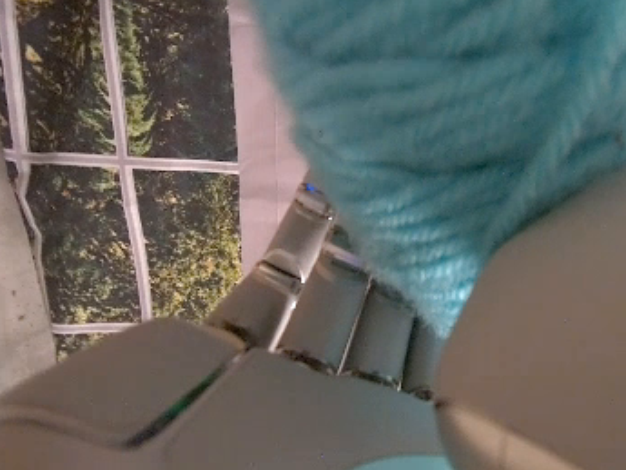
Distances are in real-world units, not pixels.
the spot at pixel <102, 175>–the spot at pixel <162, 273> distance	123 mm
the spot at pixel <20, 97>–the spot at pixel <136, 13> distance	166 mm
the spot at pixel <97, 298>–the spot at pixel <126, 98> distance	236 mm
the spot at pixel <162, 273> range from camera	590 mm
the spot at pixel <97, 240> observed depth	586 mm
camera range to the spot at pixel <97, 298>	607 mm
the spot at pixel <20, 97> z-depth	585 mm
